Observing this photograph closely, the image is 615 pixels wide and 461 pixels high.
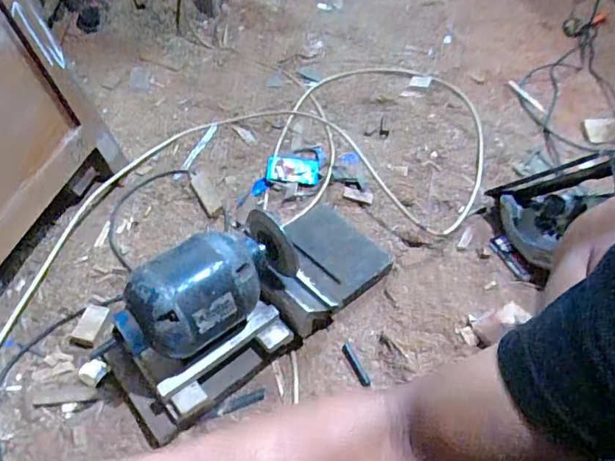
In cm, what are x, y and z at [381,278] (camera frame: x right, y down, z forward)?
(13.7, 8.9, 89.7)

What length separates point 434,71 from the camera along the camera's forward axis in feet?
4.662

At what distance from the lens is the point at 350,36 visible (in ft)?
5.287

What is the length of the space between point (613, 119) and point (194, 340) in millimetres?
1189

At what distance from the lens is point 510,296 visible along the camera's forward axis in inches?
35.78

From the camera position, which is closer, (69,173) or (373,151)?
(69,173)

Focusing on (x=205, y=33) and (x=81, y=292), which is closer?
(x=81, y=292)

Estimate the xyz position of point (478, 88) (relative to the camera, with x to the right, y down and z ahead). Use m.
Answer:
(0.470, -0.394, 1.357)

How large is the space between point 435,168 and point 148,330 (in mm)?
768

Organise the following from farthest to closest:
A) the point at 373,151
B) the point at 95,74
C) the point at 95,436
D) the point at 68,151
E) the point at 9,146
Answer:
the point at 95,74
the point at 373,151
the point at 68,151
the point at 9,146
the point at 95,436

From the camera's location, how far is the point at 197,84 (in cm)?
130.9

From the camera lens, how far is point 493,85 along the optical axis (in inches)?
53.88

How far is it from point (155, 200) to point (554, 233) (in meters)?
0.791

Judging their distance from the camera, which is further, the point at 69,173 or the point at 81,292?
the point at 69,173

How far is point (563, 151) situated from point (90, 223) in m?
1.082

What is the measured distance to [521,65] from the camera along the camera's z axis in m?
1.477

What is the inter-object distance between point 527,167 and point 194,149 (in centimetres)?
77.8

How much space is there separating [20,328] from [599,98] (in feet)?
4.967

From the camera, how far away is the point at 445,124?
1248mm

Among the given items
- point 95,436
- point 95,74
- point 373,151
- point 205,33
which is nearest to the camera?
point 95,436

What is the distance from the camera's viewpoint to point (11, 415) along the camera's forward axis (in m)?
0.687

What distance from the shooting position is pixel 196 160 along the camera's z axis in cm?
109.8

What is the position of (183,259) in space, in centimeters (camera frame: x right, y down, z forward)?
(-16.7, 3.9, 63.8)
